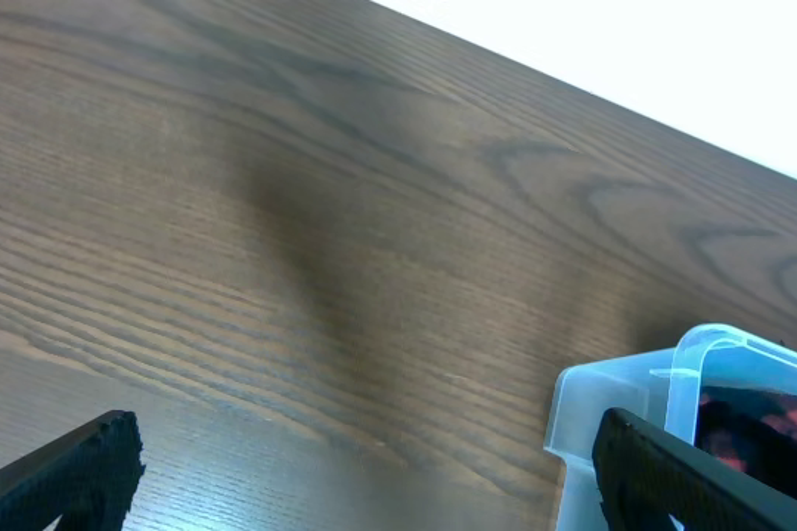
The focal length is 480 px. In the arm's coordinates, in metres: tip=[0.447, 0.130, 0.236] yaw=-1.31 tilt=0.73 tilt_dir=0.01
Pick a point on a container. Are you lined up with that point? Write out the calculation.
Container: at (654, 381)
Spot straight below the gripper: (279, 401)
Offset right in the image ~ 0.199 m
Offset up in the image ~ 0.013 m
Image right, in the arm's axes = (cos(yaw), sin(yaw)) = (cos(-1.31), sin(-1.31)) = (0.258, -0.966)
Image up, in the arm's axes = (-sin(yaw), cos(yaw)) = (0.966, 0.258)
Move = offset right * image right + offset up * image up = 0.199 * (0.258, -0.966) + 0.013 * (0.966, 0.258) = (0.064, -0.189) m
Target = tip + move = (0.447, 0.130) + (0.064, -0.189) = (0.511, -0.059) m
Distance to move = sqrt(0.064**2 + (-0.189)**2) = 0.200 m
Lined up (within 0.02 m)? 0.200 >= 0.02, so no
